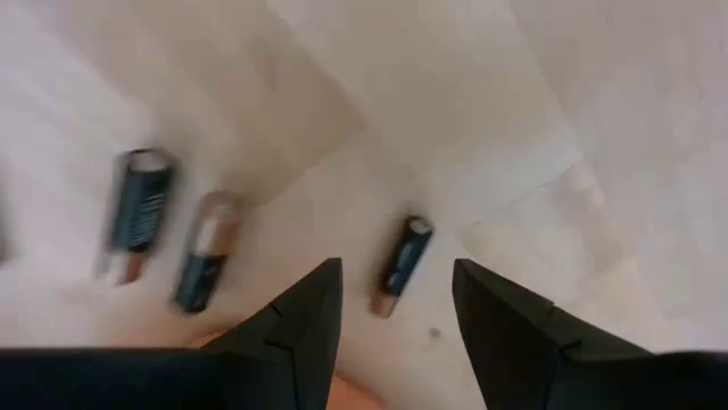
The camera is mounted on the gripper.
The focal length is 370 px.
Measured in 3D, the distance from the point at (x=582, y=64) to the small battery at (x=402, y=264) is 0.080 metres.
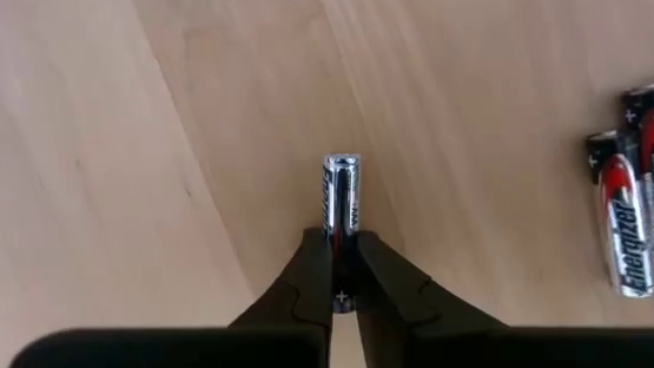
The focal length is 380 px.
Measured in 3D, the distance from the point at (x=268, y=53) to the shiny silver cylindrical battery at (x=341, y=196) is 0.036 metres.
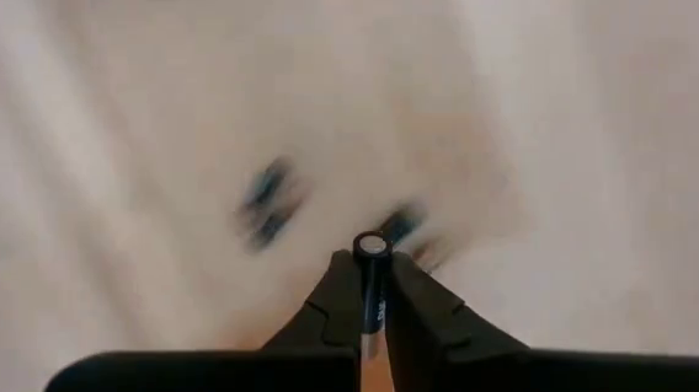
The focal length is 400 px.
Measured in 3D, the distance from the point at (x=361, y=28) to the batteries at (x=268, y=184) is 0.090 metres.
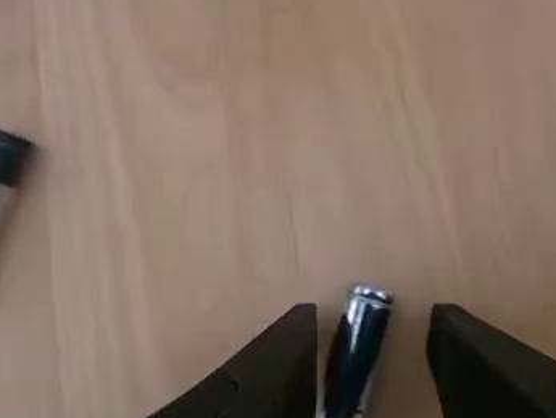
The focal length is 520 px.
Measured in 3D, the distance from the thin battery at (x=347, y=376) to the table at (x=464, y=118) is 0.055 metres.
